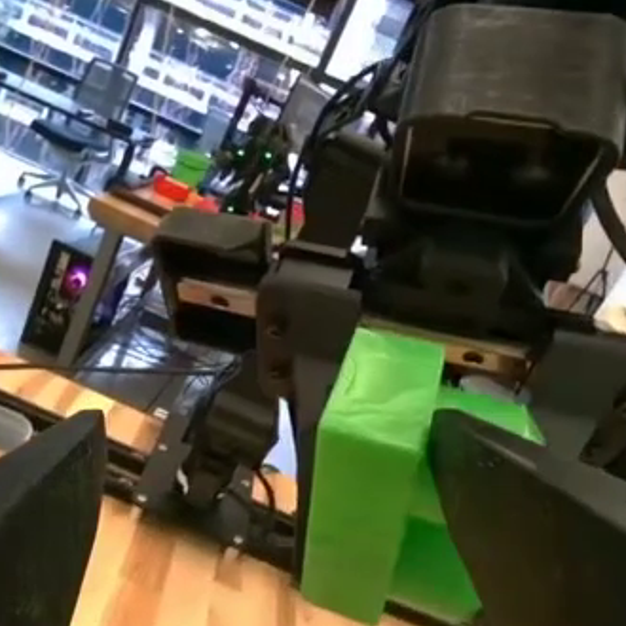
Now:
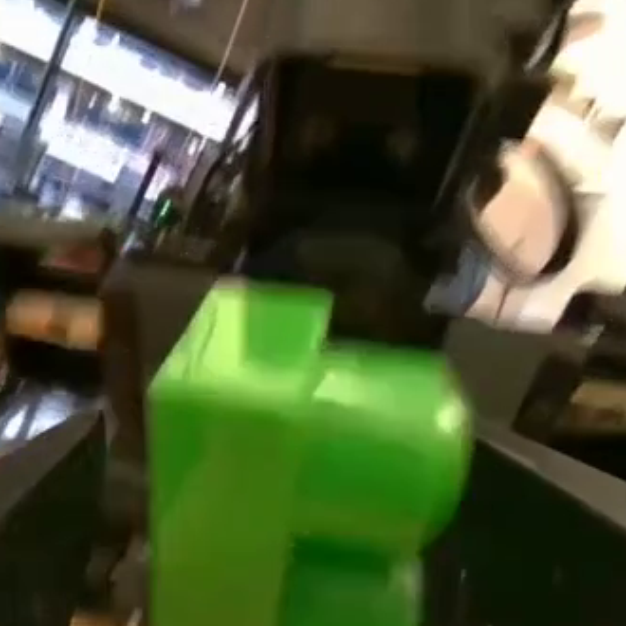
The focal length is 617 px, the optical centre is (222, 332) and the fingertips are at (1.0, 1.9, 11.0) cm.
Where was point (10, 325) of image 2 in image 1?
[179, 297]
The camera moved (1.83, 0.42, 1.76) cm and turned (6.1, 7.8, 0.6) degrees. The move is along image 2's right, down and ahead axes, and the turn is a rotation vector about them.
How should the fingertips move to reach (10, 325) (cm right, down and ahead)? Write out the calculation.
In image 1: (179, 297)
Lens distortion: small
With the camera's turn undone = (179, 297) rotated by (-6.1, -7.8, -0.6) degrees = (93, 364)
Parallax in x = 93 - 10 = 83 px
Pixels from centre = 93 - 222 = -129 px
Depth = (focal length × move right - pixels from centre × move ahead) / parallax = (617 × 1.83 - (-129) × 1.76) / 83 = (1129.11 - (-227.04)) / 83 = 1356.15 / 83 = 16.3 cm
Right of the camera = (x - centre x) × depth / focal length = (10 - 222) × 16.3 / 617 = -5.6 cm
Down from the camera = (y - centre y) × depth / focal length = (325 - 332) × 16.3 / 617 = -0.2 cm
From the fingertips = (right, down, depth) - fingertips = (-5.6, -0.2, 16.3) - (1.0, 1.9, 11.0) = (-6.6, -2.1, 5.3) cm
Between the fingers? no
